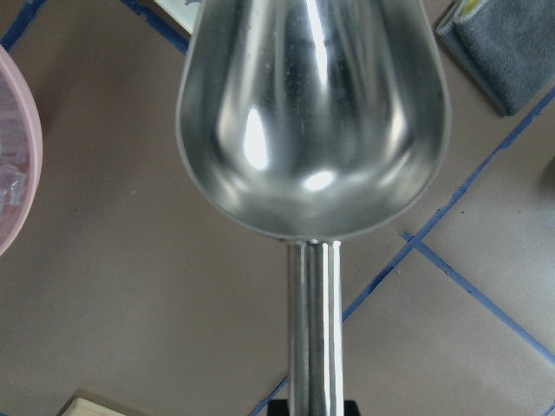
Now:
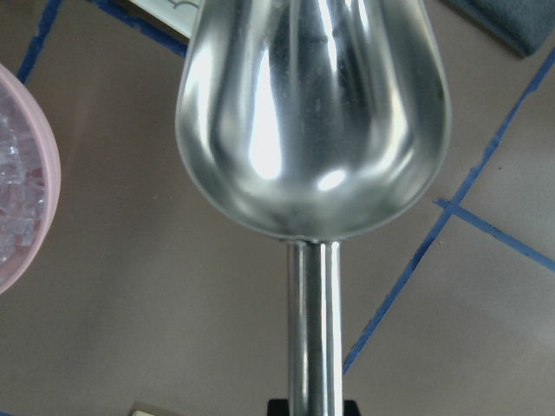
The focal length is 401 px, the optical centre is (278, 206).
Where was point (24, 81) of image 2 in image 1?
[9, 49]
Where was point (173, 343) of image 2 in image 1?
[129, 337]
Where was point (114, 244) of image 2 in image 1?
[83, 235]
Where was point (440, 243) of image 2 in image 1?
[398, 272]
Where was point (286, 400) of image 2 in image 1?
on the gripper
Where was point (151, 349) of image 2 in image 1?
[105, 341]
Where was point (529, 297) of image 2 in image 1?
[462, 327]
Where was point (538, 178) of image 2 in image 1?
[493, 226]
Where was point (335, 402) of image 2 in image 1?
on the gripper
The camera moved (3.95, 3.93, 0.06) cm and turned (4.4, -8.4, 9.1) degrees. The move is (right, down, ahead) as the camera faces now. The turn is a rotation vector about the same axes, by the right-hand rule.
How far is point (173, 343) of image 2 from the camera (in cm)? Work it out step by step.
Match in image 1: (129, 337)
Lens distortion: small
With the camera's turn undone = (129, 337) rotated by (-4.4, 8.4, -9.1) degrees = (214, 383)
Disparity in x = 214 − 173 = 41 px
Pixels from centre = 214 − 278 = -64 px
Depth = (focal length × move right − pixels from centre × move ahead) ÷ disparity = (401 × 3.95 − (-64) × 0.06) ÷ 41 = (1583.95 − (-3.84)) ÷ 41 = 1587.79 ÷ 41 = 38.7 cm
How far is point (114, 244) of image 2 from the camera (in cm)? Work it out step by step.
Match in image 1: (83, 235)
Lens distortion: small
With the camera's turn undone = (83, 235) rotated by (-4.4, 8.4, -9.1) degrees = (158, 288)
Disparity in x = 158 − 114 = 44 px
Pixels from centre = 158 − 278 = -120 px
Depth = (focal length × move right − pixels from centre × move ahead) ÷ disparity = (401 × 3.95 − (-120) × 0.06) ÷ 44 = (1583.95 − (-7.2)) ÷ 44 = 1591.15 ÷ 44 = 36.2 cm
